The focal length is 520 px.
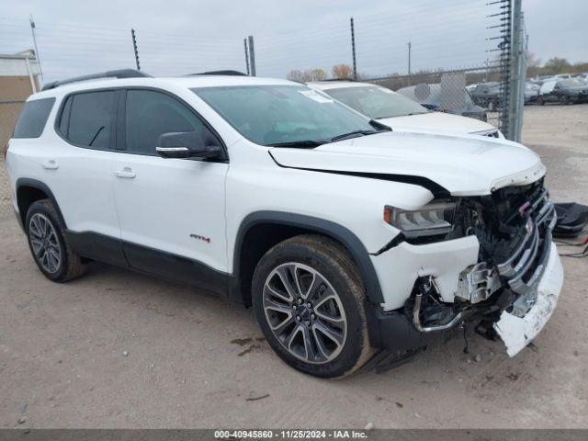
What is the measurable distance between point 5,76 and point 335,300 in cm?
1931

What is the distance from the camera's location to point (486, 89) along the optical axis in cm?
1580

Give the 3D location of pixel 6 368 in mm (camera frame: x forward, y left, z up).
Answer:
(3521, 1954, -1010)

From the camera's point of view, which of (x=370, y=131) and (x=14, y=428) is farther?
(x=370, y=131)

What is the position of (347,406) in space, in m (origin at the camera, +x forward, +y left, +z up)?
(2.90, -0.30, -1.04)

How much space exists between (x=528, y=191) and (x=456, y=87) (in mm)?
8452

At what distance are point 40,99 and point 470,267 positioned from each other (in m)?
4.29

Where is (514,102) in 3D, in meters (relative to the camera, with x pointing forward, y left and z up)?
(8.84, -3.78, 2.02)

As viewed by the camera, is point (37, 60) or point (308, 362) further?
point (37, 60)

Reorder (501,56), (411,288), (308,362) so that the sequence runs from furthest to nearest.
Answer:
(501,56) → (308,362) → (411,288)

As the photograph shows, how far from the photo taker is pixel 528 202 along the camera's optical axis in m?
3.19

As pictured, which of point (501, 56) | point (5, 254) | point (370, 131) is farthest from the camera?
point (501, 56)

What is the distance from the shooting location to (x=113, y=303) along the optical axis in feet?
14.8

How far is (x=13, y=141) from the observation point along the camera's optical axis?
5184mm

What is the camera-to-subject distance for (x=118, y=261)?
4.28 metres

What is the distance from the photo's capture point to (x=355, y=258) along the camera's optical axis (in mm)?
2732

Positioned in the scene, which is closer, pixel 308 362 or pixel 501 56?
pixel 308 362

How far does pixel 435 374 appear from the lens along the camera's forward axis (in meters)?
3.17

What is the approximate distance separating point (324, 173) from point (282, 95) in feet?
4.45

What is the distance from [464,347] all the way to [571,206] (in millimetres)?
3246

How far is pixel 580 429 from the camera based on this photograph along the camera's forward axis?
2.61m

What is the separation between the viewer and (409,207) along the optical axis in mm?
2604

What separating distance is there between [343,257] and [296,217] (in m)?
0.35
